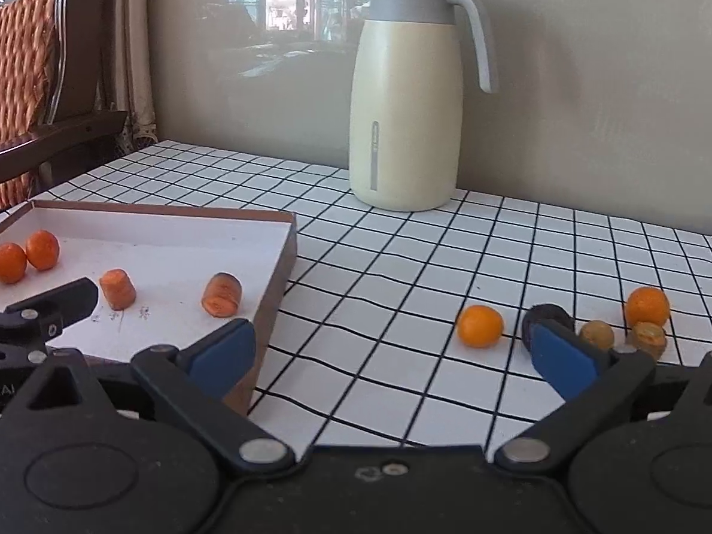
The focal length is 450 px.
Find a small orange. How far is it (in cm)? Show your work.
Pixel: (481, 323)
Opposite edges: (456, 322), (502, 330)
Size in pixels = sqrt((502 - 456)^2 + (330 - 322)^2) = 47 px
Physical size: about 3.3 cm
Depth = focal length * physical size / size in pixels = 450 * 3.3 / 47 = 31.6 cm
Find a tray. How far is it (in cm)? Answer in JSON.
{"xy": [169, 250], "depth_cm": 40.6}
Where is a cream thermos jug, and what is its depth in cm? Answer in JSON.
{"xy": [408, 72], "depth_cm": 45.8}
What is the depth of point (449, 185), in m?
0.530
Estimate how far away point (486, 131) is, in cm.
58.7
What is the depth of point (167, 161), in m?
0.654
